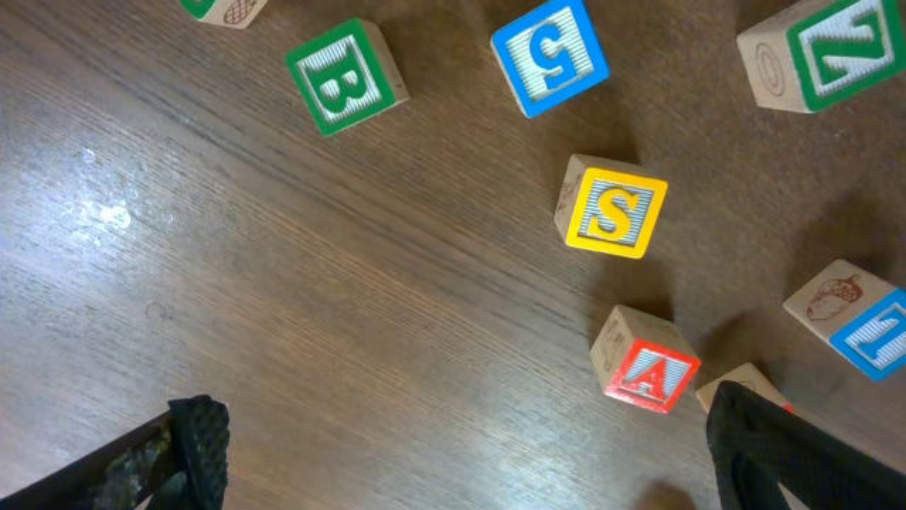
To put the small block located at <612, 199> on the opposite side of the cube located at <826, 50> in the camera's view, should it be moved left or right?
1) right
2) left
-> 1)
If the small block located at <612, 199> and the cube located at <826, 50> swapped places, on which side of the cube located at <826, 50> would the small block located at <612, 199> then be in the image, left or right?
1) left
2) right
-> 2)
